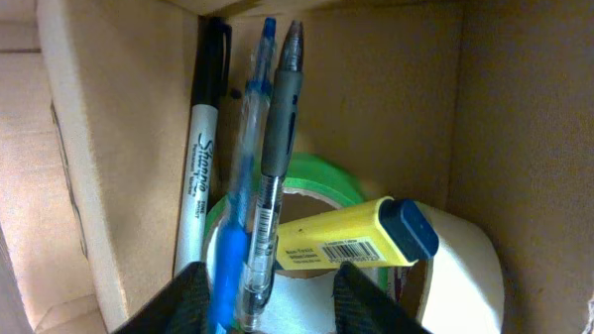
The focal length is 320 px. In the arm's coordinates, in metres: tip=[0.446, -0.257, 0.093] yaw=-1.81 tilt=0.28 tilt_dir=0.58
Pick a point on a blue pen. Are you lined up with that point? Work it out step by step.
Blue pen: at (231, 252)
Spot straight below the gripper: (297, 214)
Gap right in the image ≈ -0.025 m
Gap up in the image ≈ -0.014 m
Image right, in the arm's axes = (cos(yaw), sin(yaw)) = (cos(-1.81), sin(-1.81)) = (-0.237, -0.972)
Image up, in the arm's axes = (-sin(yaw), cos(yaw)) = (0.972, -0.237)
Move = gap right × image right + gap up × image up = -0.025 × (-0.237, -0.972) + (-0.014) × (0.972, -0.237) = (-0.008, 0.028) m
New position = tip + move = (0.446, -0.257) + (-0.008, 0.028) = (0.438, -0.229) m
Length of the move = √((-0.008)² + 0.028²) = 0.029 m
Lined up (within 0.02 m)? 0.029 ≥ 0.02, so no
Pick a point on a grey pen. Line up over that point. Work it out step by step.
Grey pen: at (289, 74)
Spot straight below the gripper: (297, 214)
Gap right in the image ≈ -0.004 m
Gap up in the image ≈ 0.059 m
Image right, in the arm's axes = (cos(yaw), sin(yaw)) = (cos(-1.81), sin(-1.81)) = (-0.237, -0.972)
Image up, in the arm's axes = (-sin(yaw), cos(yaw)) = (0.972, -0.237)
Move = gap right × image right + gap up × image up = -0.004 × (-0.237, -0.972) + 0.059 × (0.972, -0.237) = (0.058, -0.010) m
New position = tip + move = (0.446, -0.257) + (0.058, -0.010) = (0.504, -0.267) m
Length of the move = √(0.058² + (-0.010)²) = 0.059 m
Already lined up (within 0.02 m)? 0.059 ≥ 0.02, so no
